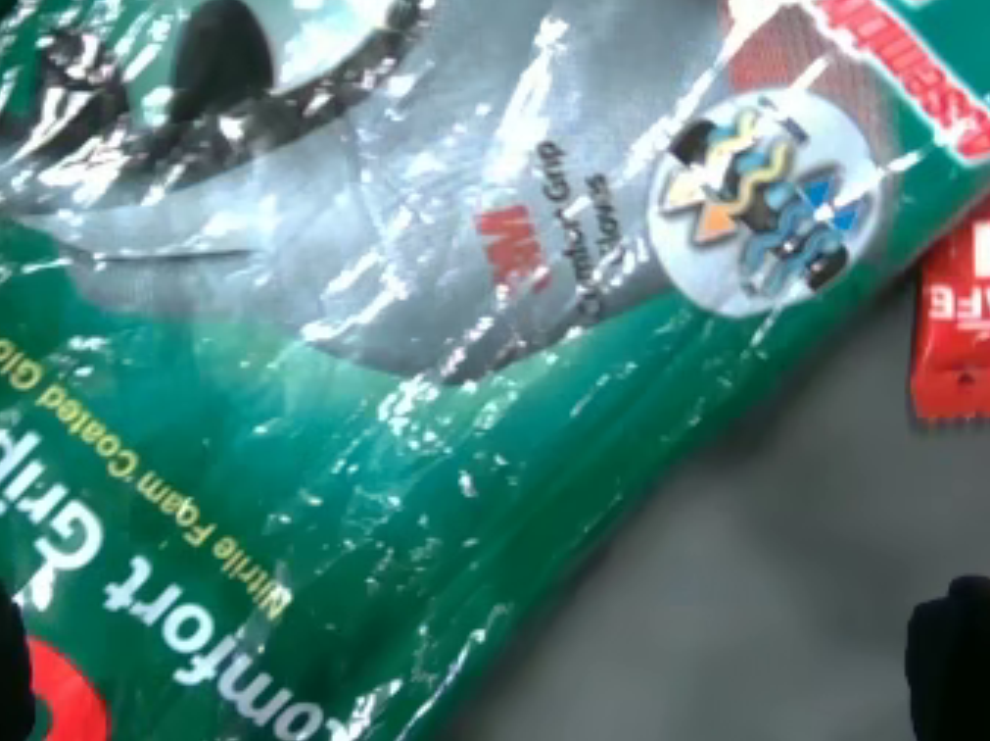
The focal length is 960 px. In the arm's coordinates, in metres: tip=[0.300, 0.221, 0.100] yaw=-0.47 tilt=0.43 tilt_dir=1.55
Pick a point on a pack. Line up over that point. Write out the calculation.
Pack: at (433, 95)
Going straight down, the gripper lands at: (537, 503)
Offset right in the image ≈ -0.015 m
Offset up in the image ≈ 0.058 m
Image right, in the arm's axes = (cos(yaw), sin(yaw)) = (cos(-0.47), sin(-0.47)) = (0.892, -0.453)
Image up, in the arm's axes = (-sin(yaw), cos(yaw)) = (0.453, 0.892)
Move = offset right × image right + offset up × image up = -0.015 × (0.892, -0.453) + 0.058 × (0.453, 0.892) = (0.013, 0.059) m
New position = tip + move = (0.300, 0.221) + (0.013, 0.059) = (0.313, 0.280) m
Distance to move = √(0.013² + 0.059²) = 0.060 m
Lined up before the move (within 0.02 m)? 0.060 ≥ 0.02, so no
